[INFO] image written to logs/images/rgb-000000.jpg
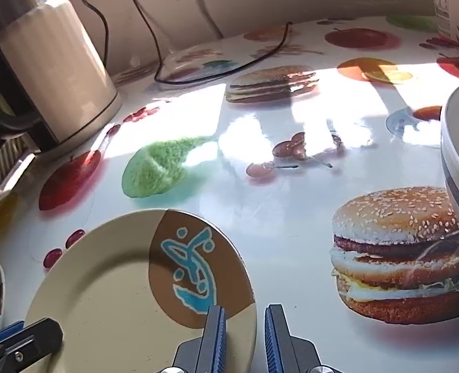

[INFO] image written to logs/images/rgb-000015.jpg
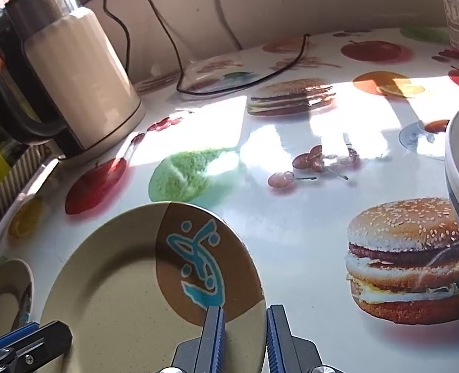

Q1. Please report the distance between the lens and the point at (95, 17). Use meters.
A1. Maybe 0.325 m.

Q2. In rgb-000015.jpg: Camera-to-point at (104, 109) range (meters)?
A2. Approximately 0.348 m.

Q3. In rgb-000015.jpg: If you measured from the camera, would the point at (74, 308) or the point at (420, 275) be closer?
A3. Closer: the point at (420, 275)

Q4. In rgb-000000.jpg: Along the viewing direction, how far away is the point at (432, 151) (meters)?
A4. Its depth is about 0.175 m.

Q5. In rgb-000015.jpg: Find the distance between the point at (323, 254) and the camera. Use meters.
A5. It's roughly 0.164 m from the lens.

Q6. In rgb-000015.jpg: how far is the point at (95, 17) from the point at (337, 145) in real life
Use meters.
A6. It's about 0.326 m.

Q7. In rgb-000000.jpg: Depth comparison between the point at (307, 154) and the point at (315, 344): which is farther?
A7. The point at (307, 154) sits farther back.

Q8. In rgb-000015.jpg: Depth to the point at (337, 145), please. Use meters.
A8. About 0.229 m from the camera.

